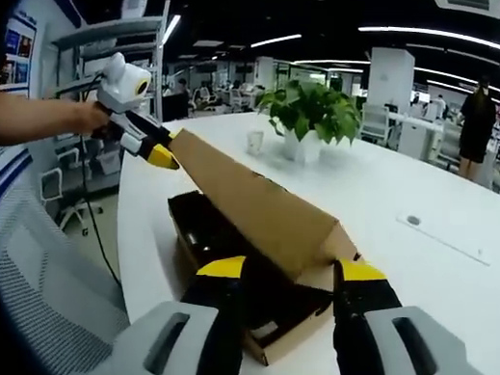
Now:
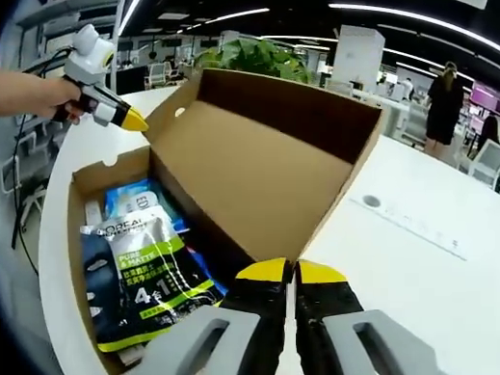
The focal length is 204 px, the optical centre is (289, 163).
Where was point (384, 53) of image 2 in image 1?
[415, 72]
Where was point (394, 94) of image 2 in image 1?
[428, 114]
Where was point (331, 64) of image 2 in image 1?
[366, 87]
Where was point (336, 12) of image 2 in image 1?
[366, 34]
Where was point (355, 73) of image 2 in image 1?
[389, 96]
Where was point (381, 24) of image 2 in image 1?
[409, 44]
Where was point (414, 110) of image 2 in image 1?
[448, 129]
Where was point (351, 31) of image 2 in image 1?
[382, 53]
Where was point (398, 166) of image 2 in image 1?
[434, 189]
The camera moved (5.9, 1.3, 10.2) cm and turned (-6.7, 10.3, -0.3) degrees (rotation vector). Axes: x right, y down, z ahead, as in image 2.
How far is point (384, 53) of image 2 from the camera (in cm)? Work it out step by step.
Match in image 1: (415, 72)
Lens distortion: too large to triangulate
Estimated depth ≈ 530.5 cm
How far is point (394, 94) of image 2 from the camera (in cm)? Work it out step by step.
Match in image 1: (428, 114)
Lens distortion: too large to triangulate
Estimated depth ≈ 460.7 cm
